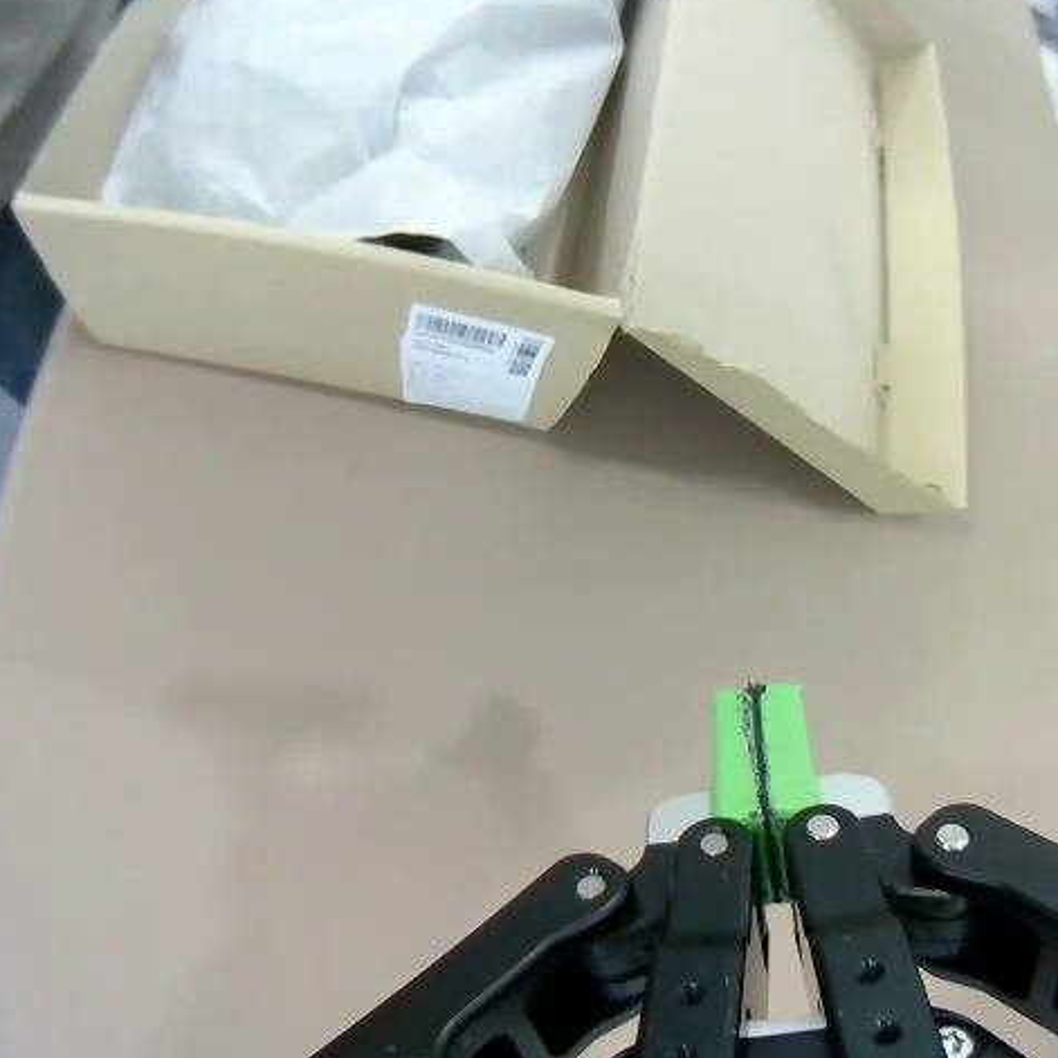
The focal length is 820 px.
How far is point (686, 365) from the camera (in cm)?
26.5
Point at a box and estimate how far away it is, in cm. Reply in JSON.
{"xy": [248, 279], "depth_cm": 23.9}
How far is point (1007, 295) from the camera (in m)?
0.479
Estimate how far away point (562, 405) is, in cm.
31.3
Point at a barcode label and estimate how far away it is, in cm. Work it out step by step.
Position in the image: (475, 358)
Edge pixels: (398, 349), (536, 381)
Size in pixels = √((536 − 398)² + (381 − 349)²) = 142 px
Physical size ≈ 5.1 cm
Distance = focal length × physical size / size in pixels = 820 × 5.1 / 142 = 29.5 cm
